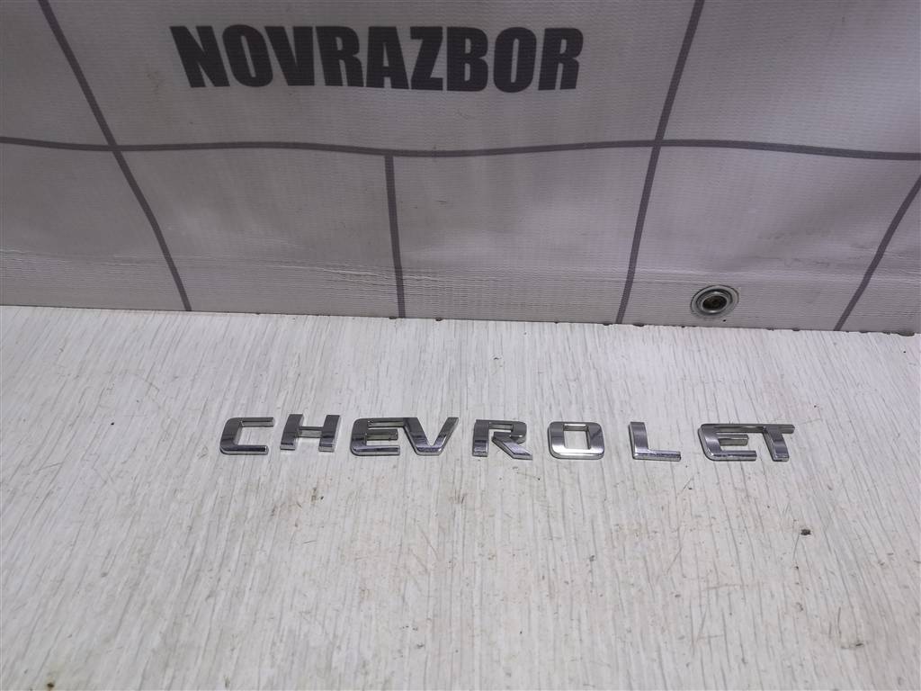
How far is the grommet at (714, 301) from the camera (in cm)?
37.8
